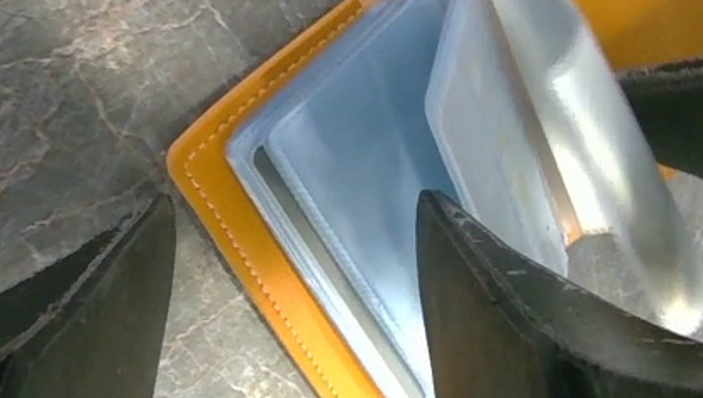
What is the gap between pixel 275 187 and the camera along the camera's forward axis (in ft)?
0.488

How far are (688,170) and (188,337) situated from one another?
134 mm

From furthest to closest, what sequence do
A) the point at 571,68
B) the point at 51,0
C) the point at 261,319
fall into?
the point at 261,319 → the point at 571,68 → the point at 51,0

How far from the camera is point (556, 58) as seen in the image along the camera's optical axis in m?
0.147

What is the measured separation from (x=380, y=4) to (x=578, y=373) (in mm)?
108

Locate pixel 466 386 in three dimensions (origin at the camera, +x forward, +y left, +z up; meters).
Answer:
(0.109, -0.016, -0.027)

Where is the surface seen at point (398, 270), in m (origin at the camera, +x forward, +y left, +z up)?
(0.164, -0.010, -0.015)

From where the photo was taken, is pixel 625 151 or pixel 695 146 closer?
pixel 625 151

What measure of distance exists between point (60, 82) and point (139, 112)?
1.7 centimetres

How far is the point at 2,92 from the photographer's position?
0.127 meters

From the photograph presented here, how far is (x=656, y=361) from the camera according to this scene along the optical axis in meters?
0.072

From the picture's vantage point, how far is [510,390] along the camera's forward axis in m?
0.087

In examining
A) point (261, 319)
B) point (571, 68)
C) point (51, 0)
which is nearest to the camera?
point (51, 0)

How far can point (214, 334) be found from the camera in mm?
167

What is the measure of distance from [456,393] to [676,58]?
0.120 metres

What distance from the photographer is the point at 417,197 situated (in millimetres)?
160

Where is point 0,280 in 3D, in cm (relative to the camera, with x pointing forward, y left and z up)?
(13.6, 6.6, -1.5)

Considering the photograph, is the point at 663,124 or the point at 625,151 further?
the point at 663,124

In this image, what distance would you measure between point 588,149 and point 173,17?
0.088 meters

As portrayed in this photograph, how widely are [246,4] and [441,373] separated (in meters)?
0.082

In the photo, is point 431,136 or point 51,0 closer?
point 51,0

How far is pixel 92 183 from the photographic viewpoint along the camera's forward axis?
5.57 inches

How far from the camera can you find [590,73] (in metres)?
0.150
